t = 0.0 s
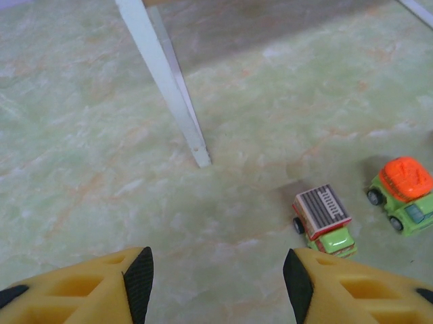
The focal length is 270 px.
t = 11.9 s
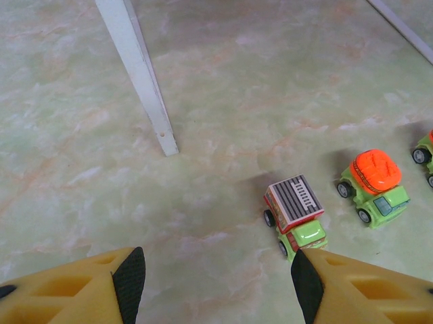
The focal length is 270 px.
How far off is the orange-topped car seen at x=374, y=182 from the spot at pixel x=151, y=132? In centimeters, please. 18.4 cm
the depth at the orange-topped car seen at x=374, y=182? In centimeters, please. 17.8 cm
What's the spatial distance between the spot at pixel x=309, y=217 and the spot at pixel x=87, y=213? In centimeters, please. 16.7 cm
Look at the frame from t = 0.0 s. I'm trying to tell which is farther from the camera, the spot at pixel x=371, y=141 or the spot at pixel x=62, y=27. The spot at pixel x=62, y=27
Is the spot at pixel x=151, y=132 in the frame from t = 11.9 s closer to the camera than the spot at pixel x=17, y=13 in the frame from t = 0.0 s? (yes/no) Yes
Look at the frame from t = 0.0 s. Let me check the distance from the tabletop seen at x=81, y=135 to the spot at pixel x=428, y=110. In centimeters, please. 34.9 cm
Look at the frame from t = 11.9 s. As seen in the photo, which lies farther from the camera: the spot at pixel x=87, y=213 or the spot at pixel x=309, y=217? The spot at pixel x=87, y=213
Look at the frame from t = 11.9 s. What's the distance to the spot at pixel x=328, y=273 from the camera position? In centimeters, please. 7.0 cm
